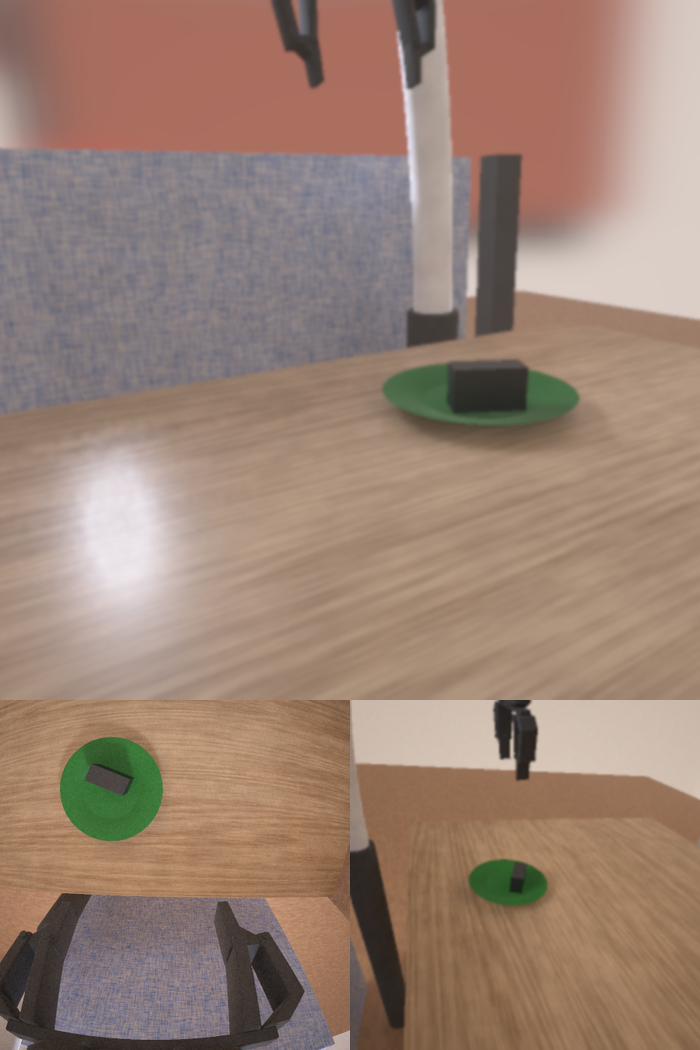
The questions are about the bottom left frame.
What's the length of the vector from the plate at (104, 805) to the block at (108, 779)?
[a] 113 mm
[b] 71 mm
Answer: [b]
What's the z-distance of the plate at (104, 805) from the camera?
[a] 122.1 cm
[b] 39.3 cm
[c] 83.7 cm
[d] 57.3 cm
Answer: [b]
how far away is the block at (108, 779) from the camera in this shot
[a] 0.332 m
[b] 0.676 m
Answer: [a]
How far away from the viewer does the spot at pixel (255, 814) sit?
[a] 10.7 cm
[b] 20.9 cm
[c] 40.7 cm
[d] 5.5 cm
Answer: [c]
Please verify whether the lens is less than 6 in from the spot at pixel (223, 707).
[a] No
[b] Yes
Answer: [a]
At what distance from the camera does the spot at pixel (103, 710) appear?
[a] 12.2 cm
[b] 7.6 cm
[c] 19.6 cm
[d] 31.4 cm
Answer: [d]
